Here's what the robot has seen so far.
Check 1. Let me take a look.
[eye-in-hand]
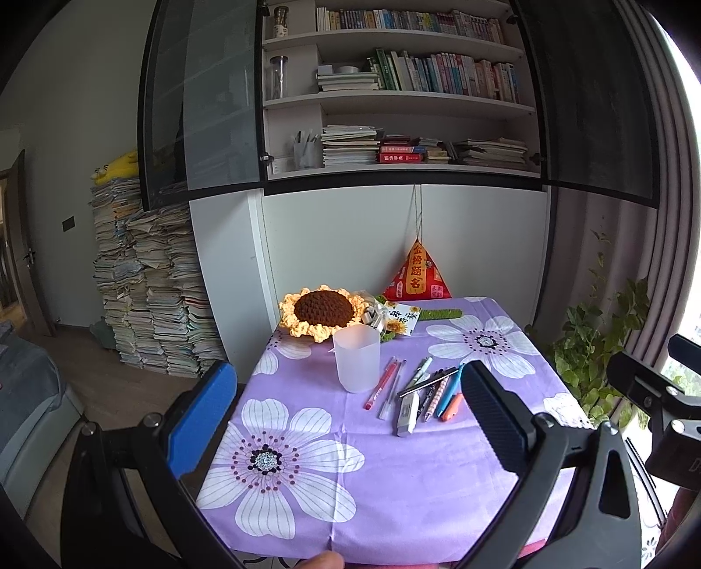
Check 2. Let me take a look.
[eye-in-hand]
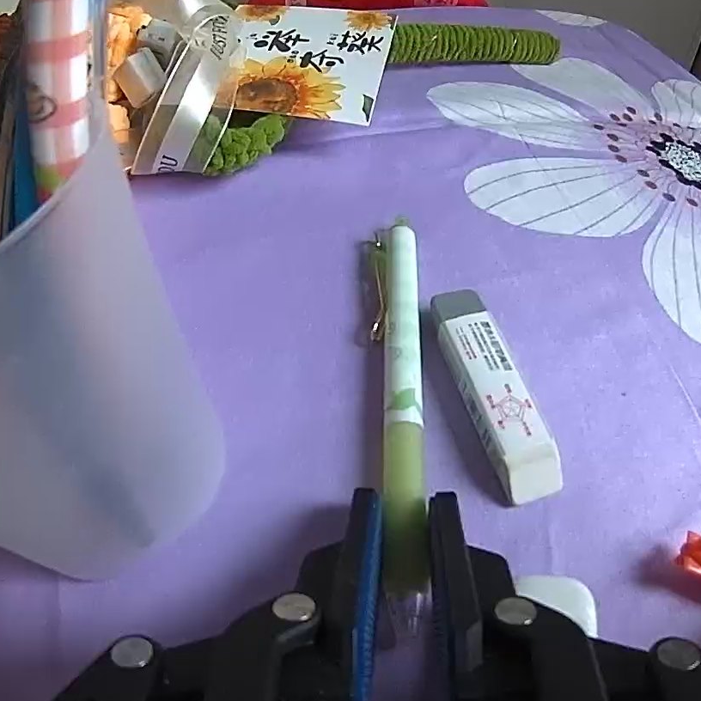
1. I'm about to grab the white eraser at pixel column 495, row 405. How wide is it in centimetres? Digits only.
1.7
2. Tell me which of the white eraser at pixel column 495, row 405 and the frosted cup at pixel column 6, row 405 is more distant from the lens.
white eraser
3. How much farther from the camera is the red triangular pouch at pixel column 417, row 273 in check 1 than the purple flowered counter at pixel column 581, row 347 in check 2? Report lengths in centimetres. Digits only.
61.6
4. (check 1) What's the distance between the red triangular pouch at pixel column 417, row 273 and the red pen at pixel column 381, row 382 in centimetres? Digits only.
42.1
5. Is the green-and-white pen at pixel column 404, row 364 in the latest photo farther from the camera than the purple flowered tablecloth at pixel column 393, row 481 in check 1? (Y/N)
N
